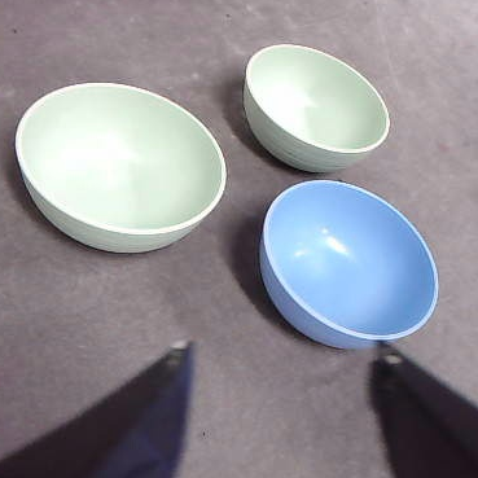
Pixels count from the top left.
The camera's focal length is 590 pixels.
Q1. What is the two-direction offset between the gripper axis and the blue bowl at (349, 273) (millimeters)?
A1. 53 mm to the right, 117 mm down

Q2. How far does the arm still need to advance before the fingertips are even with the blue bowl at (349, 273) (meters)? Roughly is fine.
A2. 0.32 m

